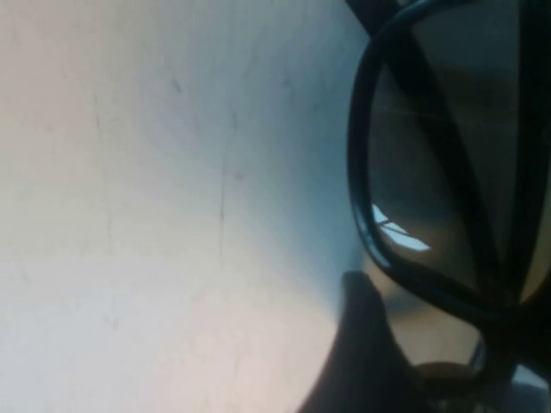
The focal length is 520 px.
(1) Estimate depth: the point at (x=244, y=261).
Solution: 5.0 in
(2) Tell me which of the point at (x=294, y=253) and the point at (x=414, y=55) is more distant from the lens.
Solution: The point at (x=294, y=253)
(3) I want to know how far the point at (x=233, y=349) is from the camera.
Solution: 5.5 in
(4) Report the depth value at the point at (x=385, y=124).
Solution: 4.4 in
